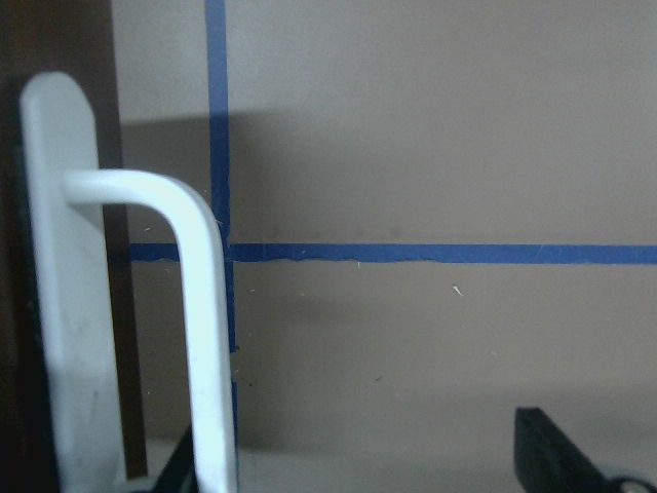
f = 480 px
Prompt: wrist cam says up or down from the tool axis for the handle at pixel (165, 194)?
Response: up

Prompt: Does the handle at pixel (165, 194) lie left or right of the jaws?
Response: left

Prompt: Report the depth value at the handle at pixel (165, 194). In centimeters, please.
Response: 10.2

